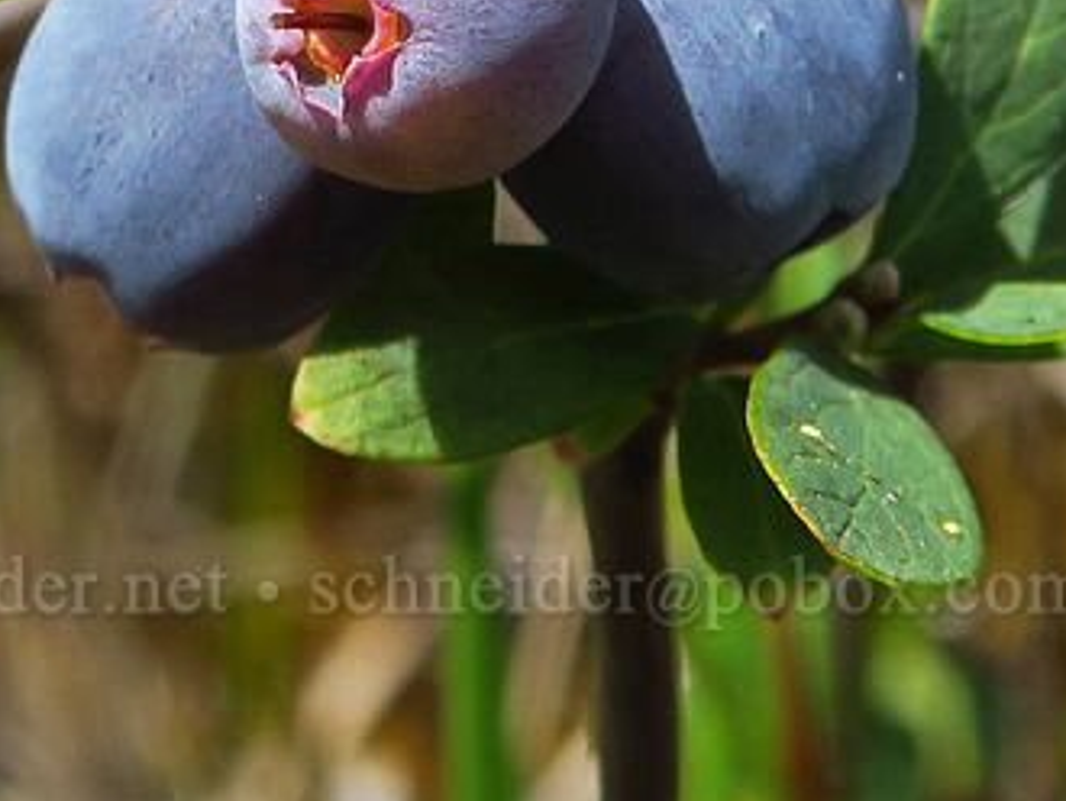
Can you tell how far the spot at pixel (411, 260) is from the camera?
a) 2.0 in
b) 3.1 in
b

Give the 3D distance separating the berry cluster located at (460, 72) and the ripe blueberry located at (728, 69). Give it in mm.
6 mm

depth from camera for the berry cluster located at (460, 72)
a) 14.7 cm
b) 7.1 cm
b

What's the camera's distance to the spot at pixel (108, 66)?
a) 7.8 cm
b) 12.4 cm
a

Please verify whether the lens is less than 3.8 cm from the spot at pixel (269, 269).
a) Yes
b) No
b

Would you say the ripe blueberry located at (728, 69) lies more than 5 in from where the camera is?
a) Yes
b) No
b

